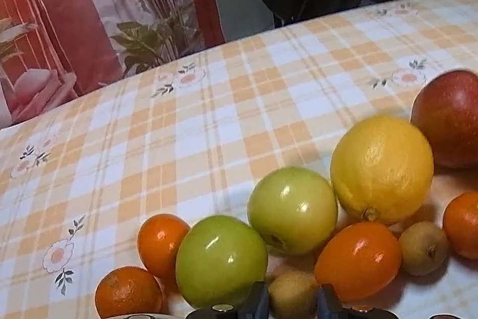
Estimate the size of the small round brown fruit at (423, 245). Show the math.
True span ≈ 2.6 cm
Edges: (420, 221), (428, 274)
Span in pixels = √((428 − 420)² + (274 − 221)²) = 54 px
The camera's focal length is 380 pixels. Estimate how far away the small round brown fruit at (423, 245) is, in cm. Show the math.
Depth = focal length × true span ÷ span in pixels = 380 × 2.6 ÷ 54 = 18.3 cm
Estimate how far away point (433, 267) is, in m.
0.176
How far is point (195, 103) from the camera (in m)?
0.345
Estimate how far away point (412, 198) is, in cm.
18.3
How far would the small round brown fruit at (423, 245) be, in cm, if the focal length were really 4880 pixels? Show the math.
Depth = focal length × true span ÷ span in pixels = 4880 × 2.6 ÷ 54 = 235.0 cm
